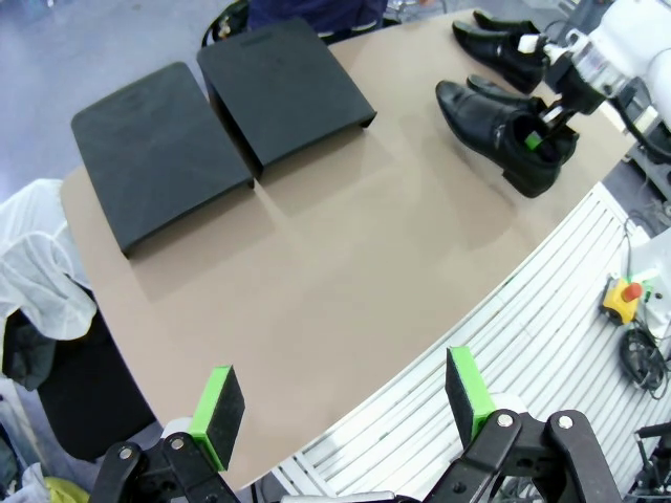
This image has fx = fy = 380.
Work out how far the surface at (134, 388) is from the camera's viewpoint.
About 912 millimeters
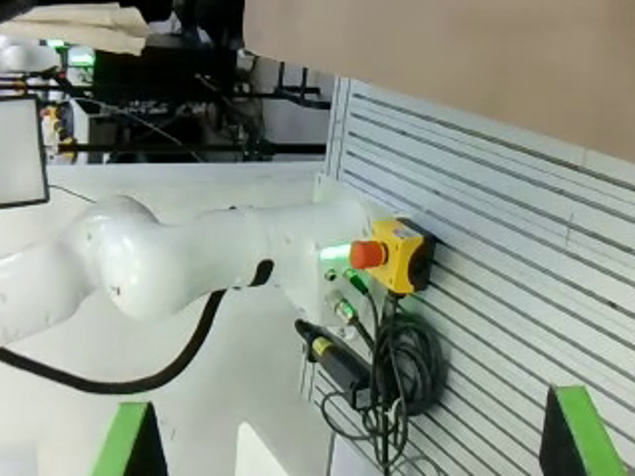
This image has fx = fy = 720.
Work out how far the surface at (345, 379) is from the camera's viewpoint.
About 1101 millimeters
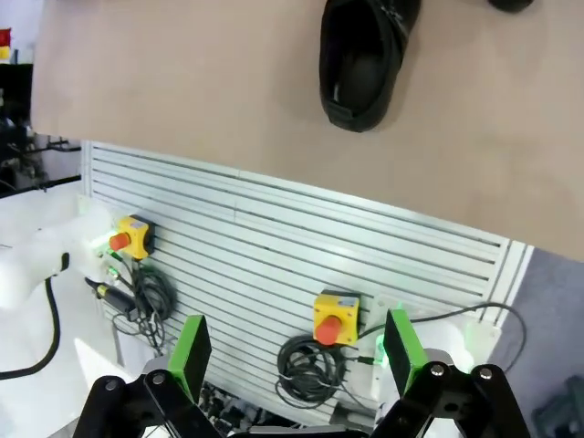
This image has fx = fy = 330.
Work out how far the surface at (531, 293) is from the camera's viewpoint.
About 1091 millimeters
